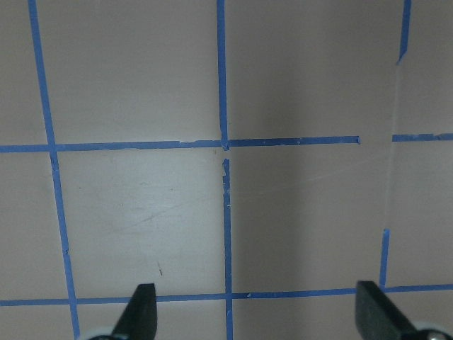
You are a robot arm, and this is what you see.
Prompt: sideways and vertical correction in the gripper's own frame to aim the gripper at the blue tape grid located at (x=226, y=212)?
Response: left 17 mm, down 39 mm

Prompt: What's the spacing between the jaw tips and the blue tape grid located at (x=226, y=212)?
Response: 321 mm

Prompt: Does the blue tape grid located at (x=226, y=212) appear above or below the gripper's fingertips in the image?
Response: above

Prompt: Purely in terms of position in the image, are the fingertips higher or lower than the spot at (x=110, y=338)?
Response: higher

